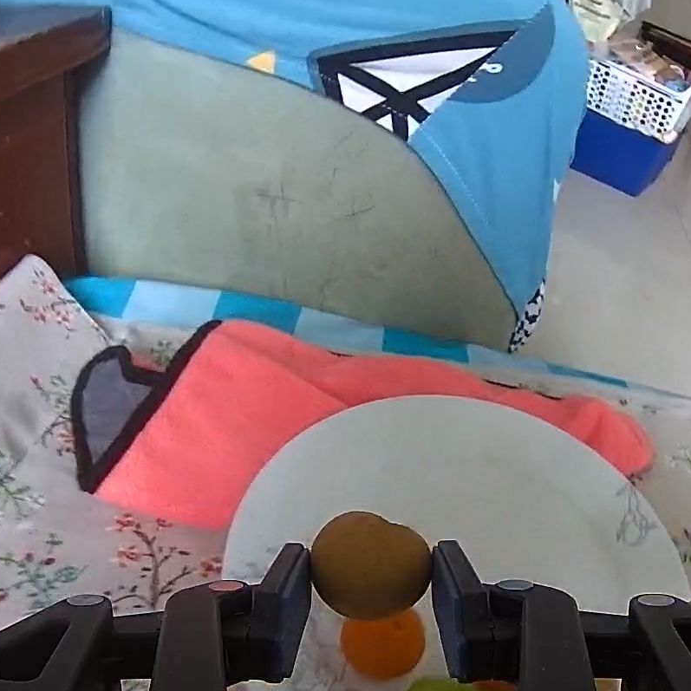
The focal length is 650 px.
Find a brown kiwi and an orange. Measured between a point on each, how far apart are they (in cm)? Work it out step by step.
Brown kiwi: pixel (370, 563), depth ≈ 14.2 cm
Orange: pixel (382, 642), depth ≈ 21.8 cm
Offset in the image plane ≈ 4.9 cm
Depth offset = 21.8 - 14.2 = 7.6 cm
Distance = √(offset in the image plane² + depth offset²) = √(4.9² + 7.6²) = 9.0 cm
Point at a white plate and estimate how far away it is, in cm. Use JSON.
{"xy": [462, 463], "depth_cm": 30.6}
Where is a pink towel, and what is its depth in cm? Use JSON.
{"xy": [237, 426], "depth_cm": 28.9}
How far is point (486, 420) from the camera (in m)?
0.32
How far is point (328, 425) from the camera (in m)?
0.30
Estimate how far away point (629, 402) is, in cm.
39.4
